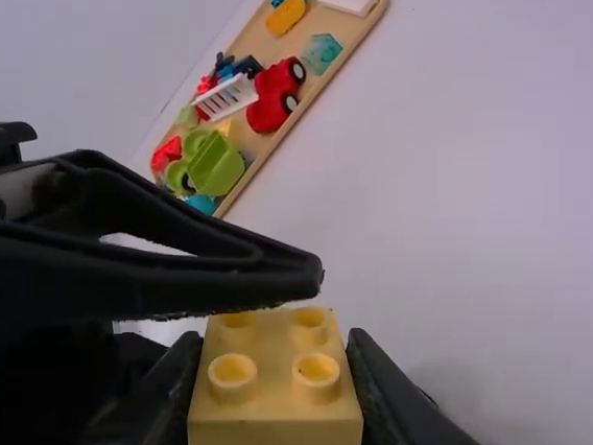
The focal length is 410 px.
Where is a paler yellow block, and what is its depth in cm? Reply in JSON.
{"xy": [274, 389], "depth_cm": 7.7}
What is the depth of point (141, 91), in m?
0.758
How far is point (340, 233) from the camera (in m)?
0.353
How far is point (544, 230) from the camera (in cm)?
24.6
